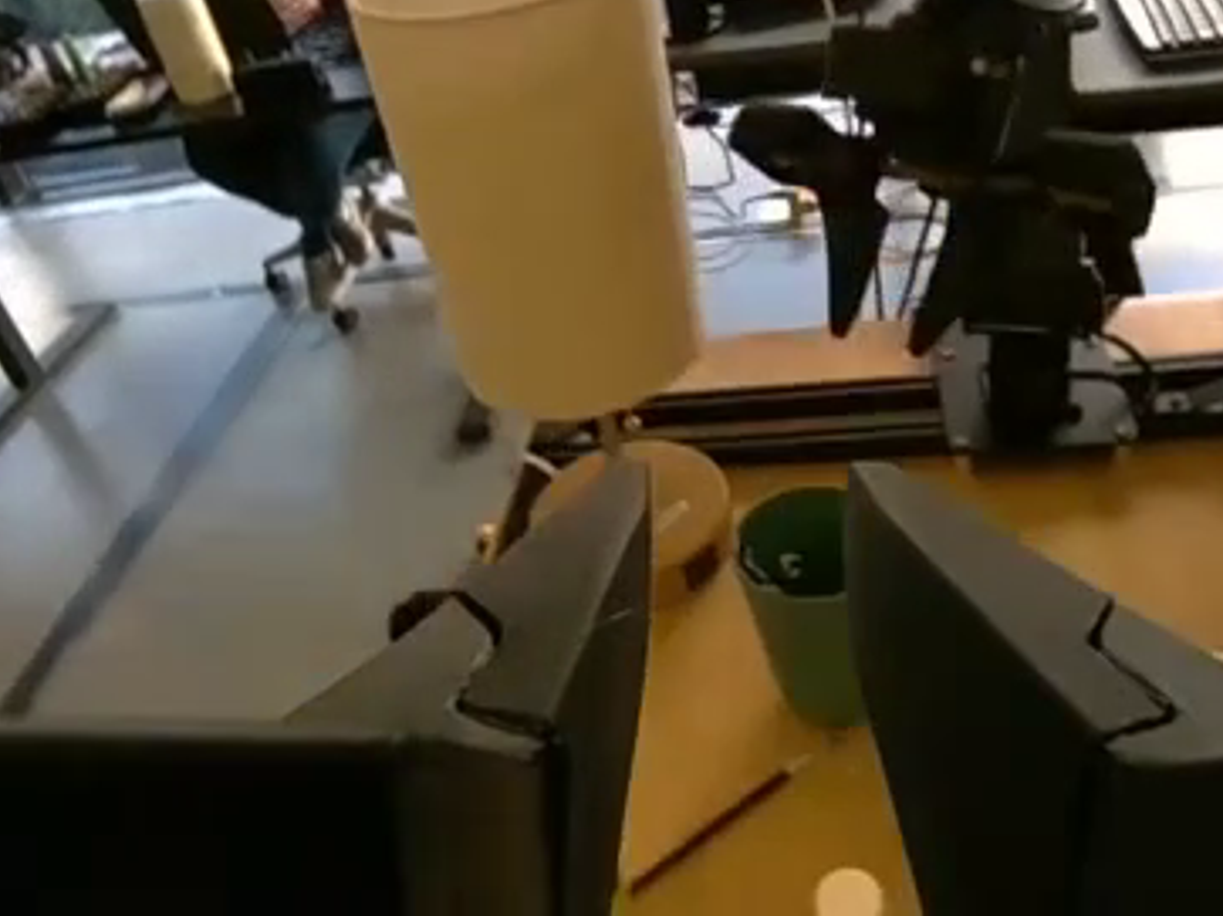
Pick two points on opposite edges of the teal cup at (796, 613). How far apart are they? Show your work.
Physical span ≈ 12.5 cm
Endpoints: (785, 496), (806, 718)
Span in pixels = √((806 - 785)² + (718 - 496)²) = 223 px
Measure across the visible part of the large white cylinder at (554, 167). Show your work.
Physical span ≈ 14.2 cm
Endpoints: (412, 203), (674, 138)
Span in pixels = √((674 - 412)² + (203 - 138)²) = 270 px
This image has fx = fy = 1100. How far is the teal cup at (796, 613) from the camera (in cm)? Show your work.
Depth = focal length × physical span / span in pixels = 1100 × 12.5 / 223 = 61.7 cm
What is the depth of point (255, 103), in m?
1.997
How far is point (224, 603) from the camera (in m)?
2.062
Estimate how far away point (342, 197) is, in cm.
268.3
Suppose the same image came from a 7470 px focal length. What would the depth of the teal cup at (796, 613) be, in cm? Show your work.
Depth = focal length × physical span / span in pixels = 7470 × 12.5 / 223 = 418.7 cm
